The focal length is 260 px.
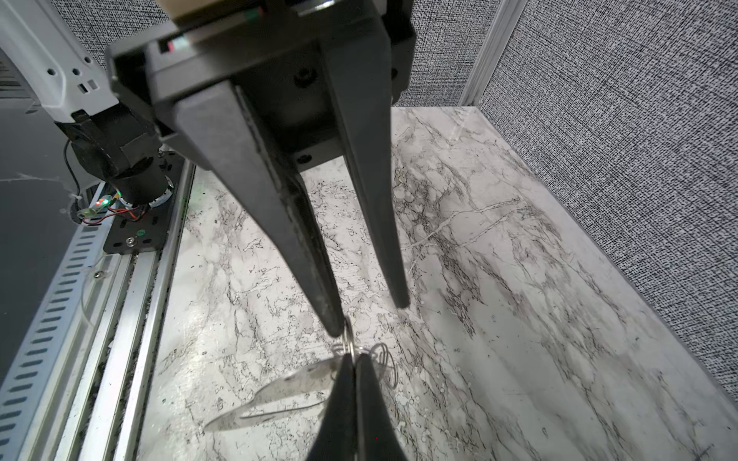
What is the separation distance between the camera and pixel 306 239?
85 mm

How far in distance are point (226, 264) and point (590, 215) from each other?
678 millimetres

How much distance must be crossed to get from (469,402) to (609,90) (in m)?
0.567

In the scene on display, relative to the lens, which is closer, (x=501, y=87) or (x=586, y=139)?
(x=586, y=139)

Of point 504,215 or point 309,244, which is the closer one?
point 309,244

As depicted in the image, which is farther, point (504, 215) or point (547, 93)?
point (547, 93)

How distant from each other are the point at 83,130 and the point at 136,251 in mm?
155

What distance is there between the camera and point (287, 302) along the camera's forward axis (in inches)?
13.66

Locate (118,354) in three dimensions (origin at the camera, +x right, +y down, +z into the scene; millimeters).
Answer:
(-270, 140, 290)

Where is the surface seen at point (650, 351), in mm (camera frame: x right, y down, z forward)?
(418, 175, 369)

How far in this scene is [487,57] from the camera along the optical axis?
0.707 meters

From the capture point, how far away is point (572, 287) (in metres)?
0.417

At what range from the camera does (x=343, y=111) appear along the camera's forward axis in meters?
0.075

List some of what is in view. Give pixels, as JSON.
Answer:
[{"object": "keyring", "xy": [275, 397]}]

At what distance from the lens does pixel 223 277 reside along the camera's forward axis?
0.357 m

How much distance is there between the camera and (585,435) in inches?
11.77

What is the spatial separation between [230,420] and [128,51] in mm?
314

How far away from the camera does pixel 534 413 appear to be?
0.305m
